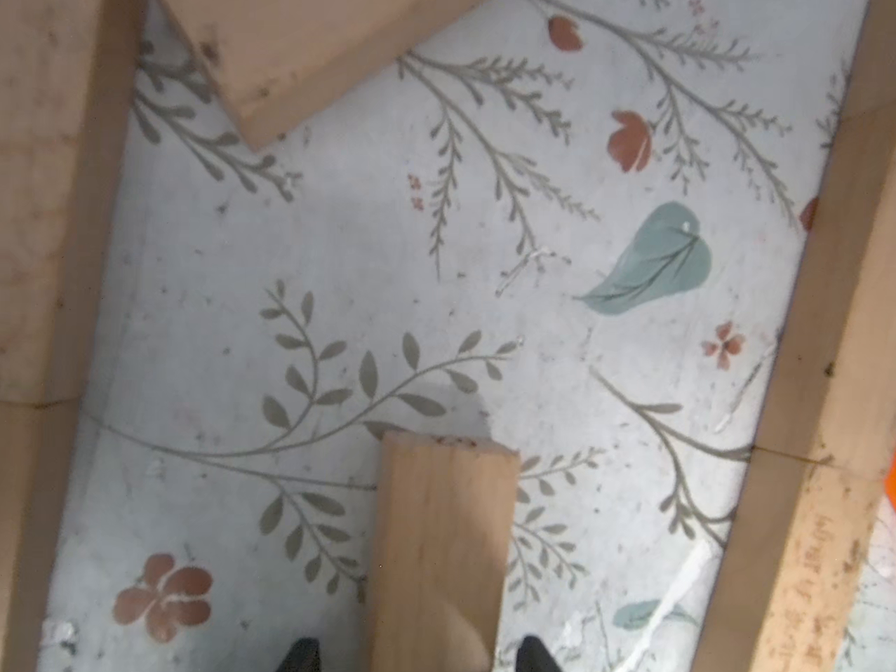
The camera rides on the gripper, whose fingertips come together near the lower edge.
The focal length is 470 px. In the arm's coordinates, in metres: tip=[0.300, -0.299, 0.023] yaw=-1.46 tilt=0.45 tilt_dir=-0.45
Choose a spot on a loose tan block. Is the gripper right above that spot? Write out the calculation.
Loose tan block: pixel (437, 559)
Going straight down, the gripper lands at: (414, 661)
Offset right in the picture ~ 0.001 m
Offset up in the picture ~ 0.025 m
Picture right, in the arm's axes = (cos(yaw), sin(yaw)) = (cos(-1.46), sin(-1.46)) = (0.111, -0.994)
Picture up, in the arm's axes = (-sin(yaw), cos(yaw)) = (0.994, 0.111)
Move = offset right * picture right + offset up * picture up = 0.001 * (0.111, -0.994) + 0.025 * (0.994, 0.111) = (0.025, 0.002) m
Goal = tip + move = (0.300, -0.299) + (0.025, 0.002) = (0.325, -0.297) m
Length of the move = sqrt(0.025**2 + 0.002**2) = 0.025 m
Lined up (within 0.02 m)? 0.025 >= 0.02, so no
